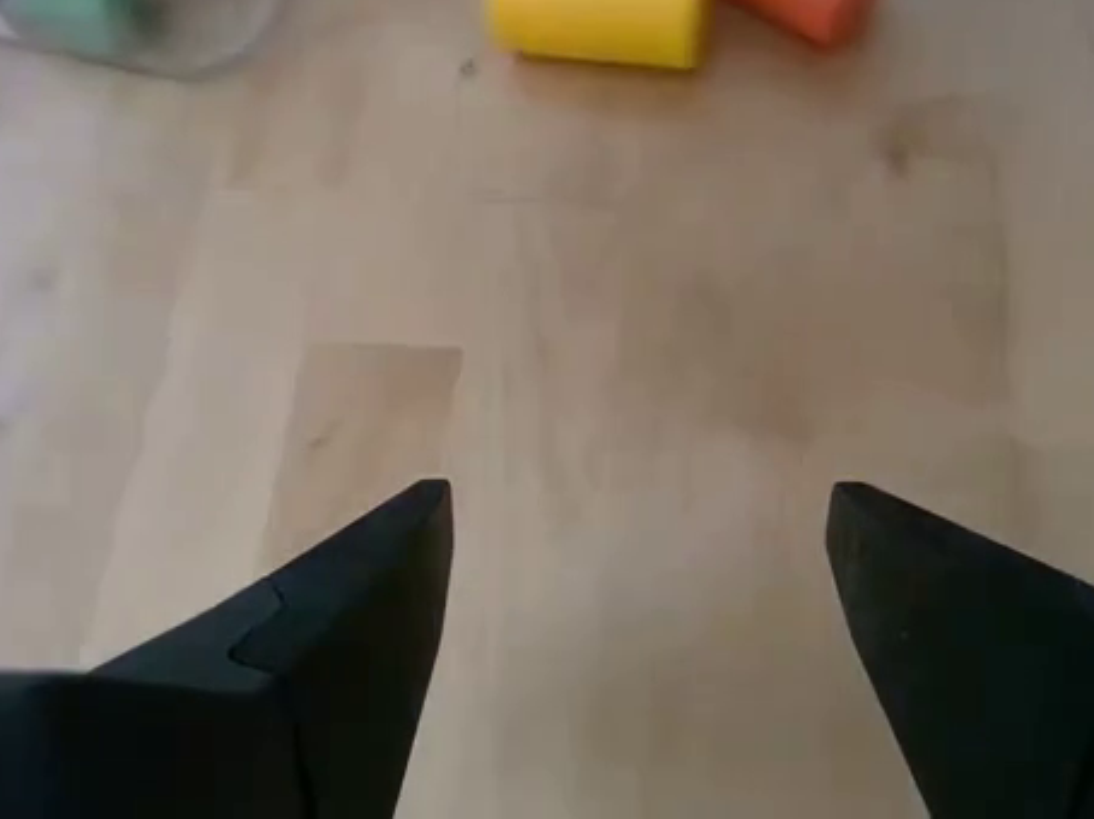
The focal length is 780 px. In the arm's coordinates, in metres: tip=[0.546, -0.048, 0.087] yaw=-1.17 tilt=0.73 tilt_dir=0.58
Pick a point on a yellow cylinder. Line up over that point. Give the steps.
Yellow cylinder: at (606, 8)
Spot straight below the gripper: (666, 597)
Gap right in the picture: about -0.009 m
Gap up in the picture: about 0.154 m
Picture right, in the arm's axes = (cos(yaw), sin(yaw)) = (cos(-1.17), sin(-1.17)) = (0.390, -0.921)
Picture up, in the arm's axes = (-sin(yaw), cos(yaw)) = (0.921, 0.390)
Move = gap right * picture right + gap up * picture up = -0.009 * (0.390, -0.921) + 0.154 * (0.921, 0.390) = (0.138, 0.068) m
Goal = tip + move = (0.546, -0.048) + (0.138, 0.068) = (0.684, 0.020) m
Length of the move = sqrt(0.138^2 + 0.068^2) = 0.154 m
Lined up before the move (within 0.02 m)? 0.154 >= 0.02, so no
